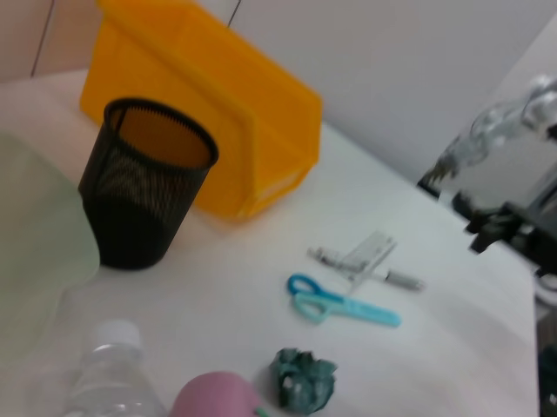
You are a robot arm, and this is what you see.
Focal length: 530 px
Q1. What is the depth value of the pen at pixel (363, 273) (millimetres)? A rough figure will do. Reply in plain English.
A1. I'd say 551 mm.

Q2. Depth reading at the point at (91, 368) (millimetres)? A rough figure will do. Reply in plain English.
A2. Maybe 284 mm.

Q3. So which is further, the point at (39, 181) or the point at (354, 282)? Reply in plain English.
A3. That would be the point at (354, 282).

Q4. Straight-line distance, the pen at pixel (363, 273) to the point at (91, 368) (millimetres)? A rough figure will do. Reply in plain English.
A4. I get 328 mm.

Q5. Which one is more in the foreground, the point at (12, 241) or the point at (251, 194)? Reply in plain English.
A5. The point at (12, 241) is closer.

